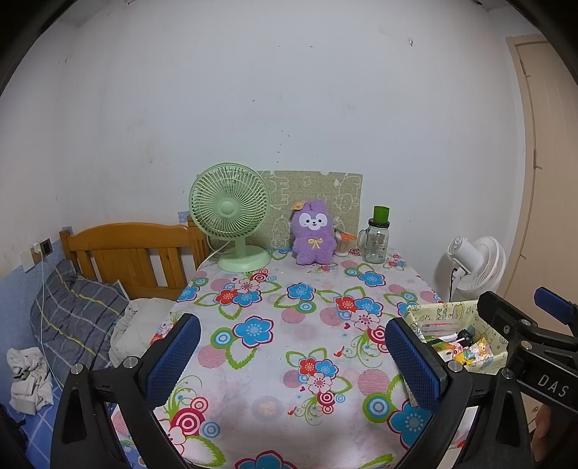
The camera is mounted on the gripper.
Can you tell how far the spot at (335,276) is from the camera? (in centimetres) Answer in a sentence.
In this image, the depth of the spot at (335,276) is roughly 64.8 cm.

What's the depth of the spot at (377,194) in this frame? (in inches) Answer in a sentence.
Along the camera's viewing axis, the spot at (377,194) is 30.2 in out.

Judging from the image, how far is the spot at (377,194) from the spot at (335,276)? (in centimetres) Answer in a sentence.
distance from the spot at (377,194) to the spot at (335,276) is roughly 36.5 cm

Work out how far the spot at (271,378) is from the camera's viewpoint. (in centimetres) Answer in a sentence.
The estimated depth of the spot at (271,378) from the camera is 32.9 cm.

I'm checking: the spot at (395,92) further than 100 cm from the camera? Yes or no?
No

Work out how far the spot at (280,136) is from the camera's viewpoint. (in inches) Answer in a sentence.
In this image, the depth of the spot at (280,136) is roughly 26.8 in.

